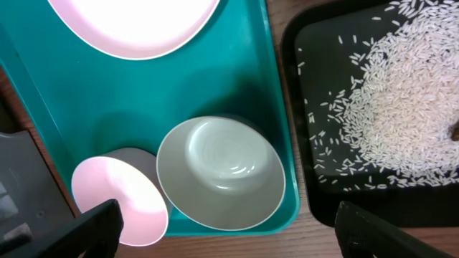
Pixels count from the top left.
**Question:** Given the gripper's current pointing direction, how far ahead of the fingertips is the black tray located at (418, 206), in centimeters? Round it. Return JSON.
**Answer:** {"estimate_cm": 10}

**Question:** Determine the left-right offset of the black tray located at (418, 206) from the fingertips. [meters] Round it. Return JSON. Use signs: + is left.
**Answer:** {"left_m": -0.18}

